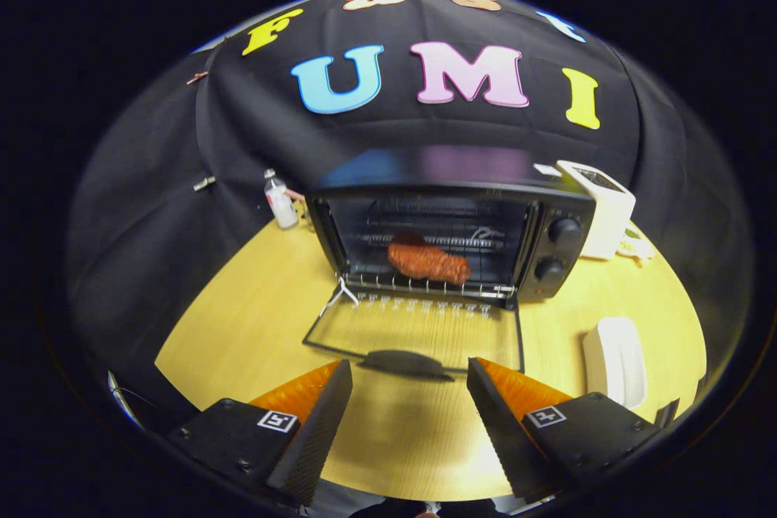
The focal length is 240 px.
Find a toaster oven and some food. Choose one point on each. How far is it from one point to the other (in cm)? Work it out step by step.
Toaster oven: pixel (467, 196), depth ≈ 21.3 cm
Food: pixel (419, 260), depth ≈ 29.4 cm
Difference across the image ≈ 8.0 cm
Depth difference = 29.4 − 21.3 = 8.1 cm
Straight-line distance = √(difference across the image² + depth difference²) = √(8.0² + 8.1²) = 11.4 cm
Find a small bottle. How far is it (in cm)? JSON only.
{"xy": [279, 200], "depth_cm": 53.5}
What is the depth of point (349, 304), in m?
0.351
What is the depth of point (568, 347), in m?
0.235
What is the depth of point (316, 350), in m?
0.294
